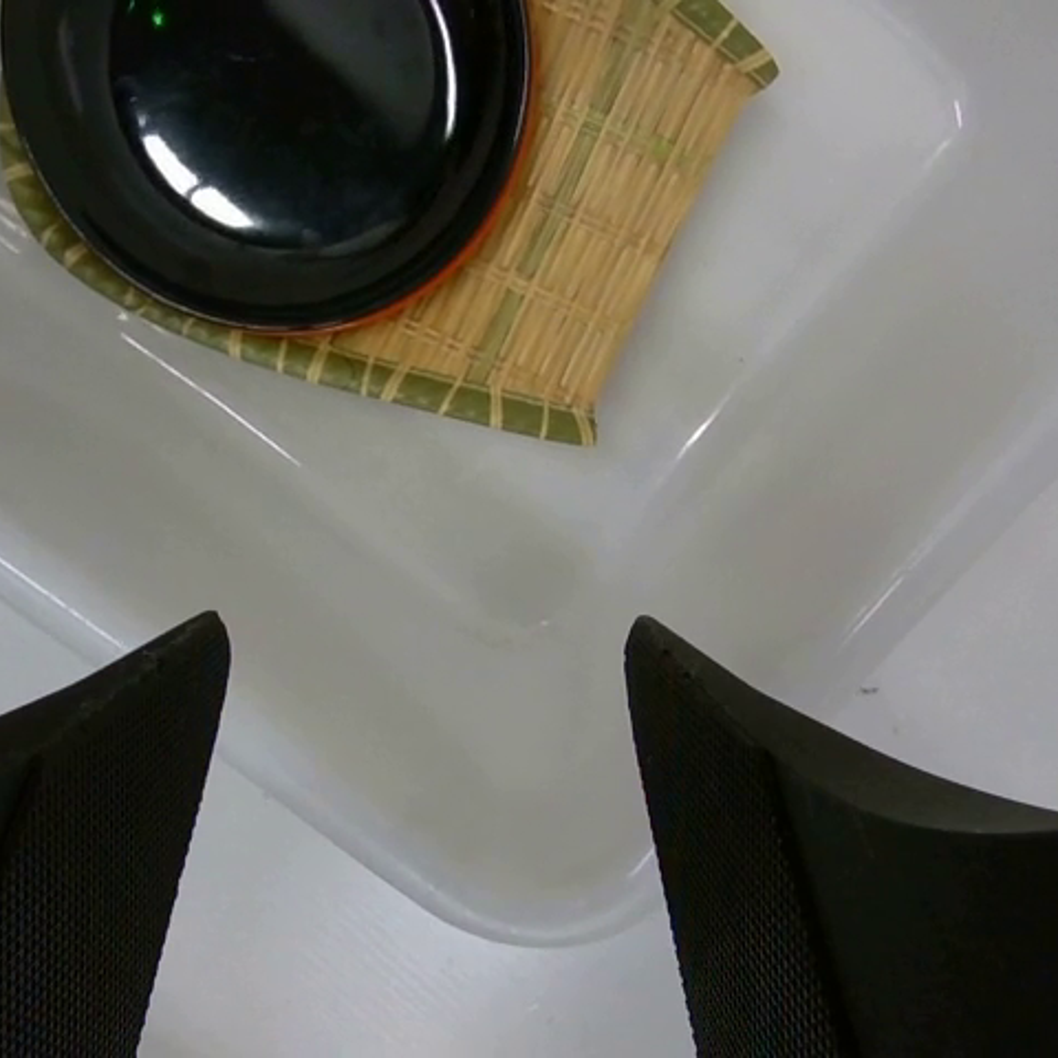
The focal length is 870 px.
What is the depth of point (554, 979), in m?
0.370
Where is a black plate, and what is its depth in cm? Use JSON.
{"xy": [285, 164], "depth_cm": 25.9}
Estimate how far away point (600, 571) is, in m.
0.324
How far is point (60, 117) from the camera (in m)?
0.253
